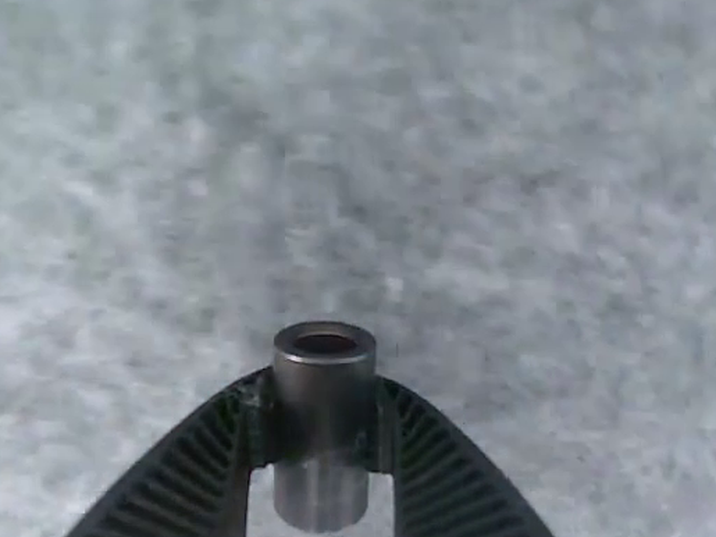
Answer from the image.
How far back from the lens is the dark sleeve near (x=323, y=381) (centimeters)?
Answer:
It's roughly 11 centimeters from the lens.
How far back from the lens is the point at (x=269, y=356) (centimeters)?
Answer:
It's roughly 13 centimeters from the lens.
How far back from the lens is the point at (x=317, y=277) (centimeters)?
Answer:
It's roughly 13 centimeters from the lens.
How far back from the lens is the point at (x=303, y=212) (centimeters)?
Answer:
It's roughly 12 centimeters from the lens.
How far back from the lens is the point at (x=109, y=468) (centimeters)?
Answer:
It's roughly 14 centimeters from the lens.
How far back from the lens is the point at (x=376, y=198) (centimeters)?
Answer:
It's roughly 12 centimeters from the lens.
